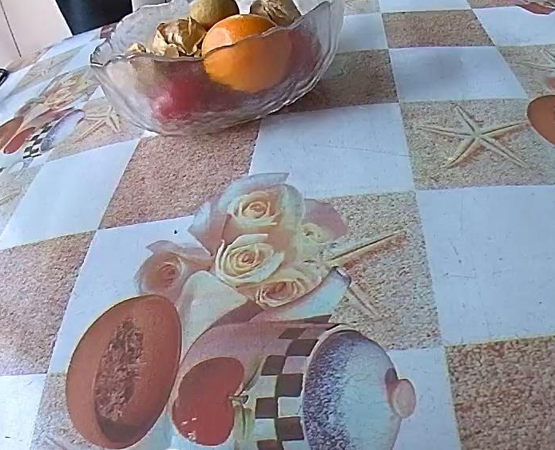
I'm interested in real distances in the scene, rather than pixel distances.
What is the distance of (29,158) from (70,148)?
0.033 meters

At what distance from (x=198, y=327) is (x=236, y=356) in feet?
0.058

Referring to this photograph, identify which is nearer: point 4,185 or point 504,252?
point 504,252

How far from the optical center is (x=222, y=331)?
144 mm

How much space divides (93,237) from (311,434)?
0.124 meters

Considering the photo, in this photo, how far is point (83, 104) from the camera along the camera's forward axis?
298 millimetres

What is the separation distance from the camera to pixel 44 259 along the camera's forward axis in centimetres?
19.1

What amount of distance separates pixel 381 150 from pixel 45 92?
0.915 ft

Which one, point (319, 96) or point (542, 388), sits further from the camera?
point (319, 96)

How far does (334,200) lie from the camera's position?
17.5 centimetres

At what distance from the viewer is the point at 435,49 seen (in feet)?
0.840

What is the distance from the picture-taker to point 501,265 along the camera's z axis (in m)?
0.139

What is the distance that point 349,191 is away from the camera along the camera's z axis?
17.7 centimetres

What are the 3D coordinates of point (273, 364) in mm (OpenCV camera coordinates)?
(-2, 38, 132)

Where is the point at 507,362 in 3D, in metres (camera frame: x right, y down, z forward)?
(0.060, 0.036, 0.115)

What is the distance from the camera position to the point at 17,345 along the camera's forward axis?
160 millimetres

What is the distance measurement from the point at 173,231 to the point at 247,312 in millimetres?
53

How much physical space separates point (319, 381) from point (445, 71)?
179 mm

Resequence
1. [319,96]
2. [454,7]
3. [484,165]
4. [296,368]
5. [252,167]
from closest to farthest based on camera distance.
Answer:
1. [296,368]
2. [484,165]
3. [252,167]
4. [319,96]
5. [454,7]

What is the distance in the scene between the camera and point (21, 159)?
0.874 feet

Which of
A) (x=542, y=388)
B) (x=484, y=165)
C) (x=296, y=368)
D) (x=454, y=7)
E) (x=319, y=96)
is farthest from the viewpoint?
(x=454, y=7)

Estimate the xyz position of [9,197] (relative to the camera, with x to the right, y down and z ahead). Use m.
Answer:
(-0.146, -0.021, 0.238)

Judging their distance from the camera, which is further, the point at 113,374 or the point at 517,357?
the point at 113,374
